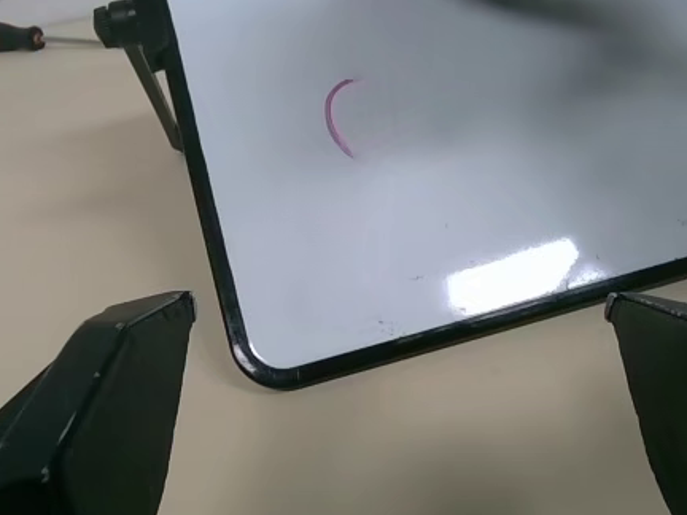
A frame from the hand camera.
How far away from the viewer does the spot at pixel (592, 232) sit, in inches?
7.0 inches
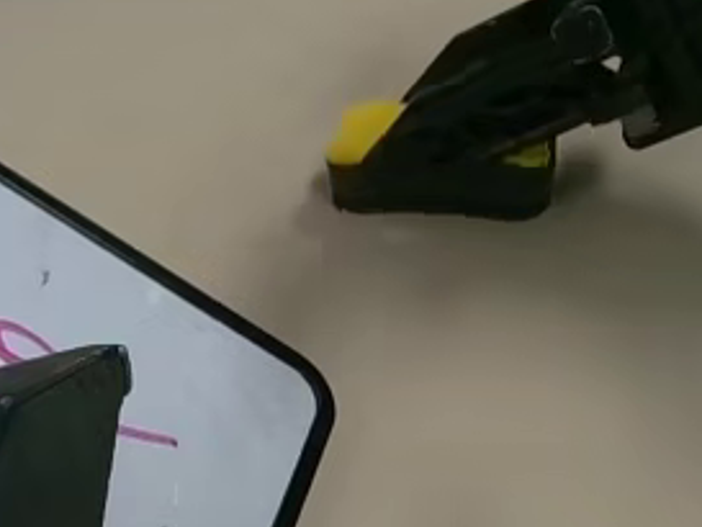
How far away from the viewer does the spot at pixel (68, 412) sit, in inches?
3.4 inches
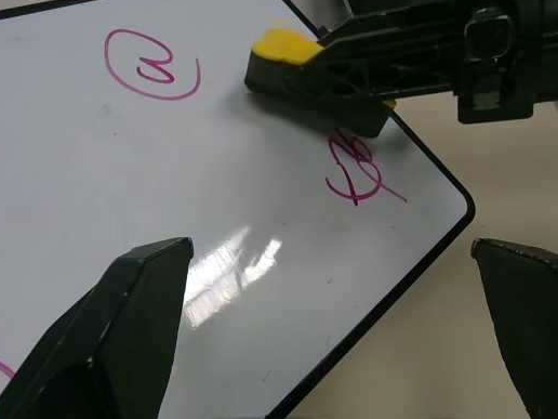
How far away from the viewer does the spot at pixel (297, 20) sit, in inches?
9.9 inches
